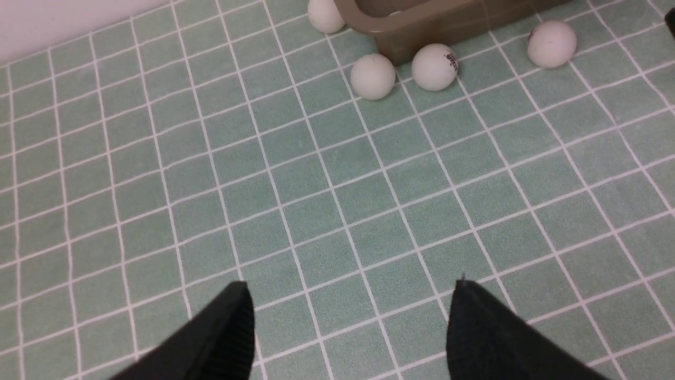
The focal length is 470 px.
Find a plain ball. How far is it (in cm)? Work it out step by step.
Pixel: (373, 73)
Endpoints: (373, 54), (373, 100)
Apparent size = 100 − 54 = 46 px
Actual size ≈ 3.9 cm
Depth = focal length × actual size ÷ apparent size = 470 × 3.9 ÷ 46 = 39.8 cm
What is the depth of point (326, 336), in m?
0.359
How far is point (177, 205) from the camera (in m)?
0.421
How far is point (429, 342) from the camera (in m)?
0.348
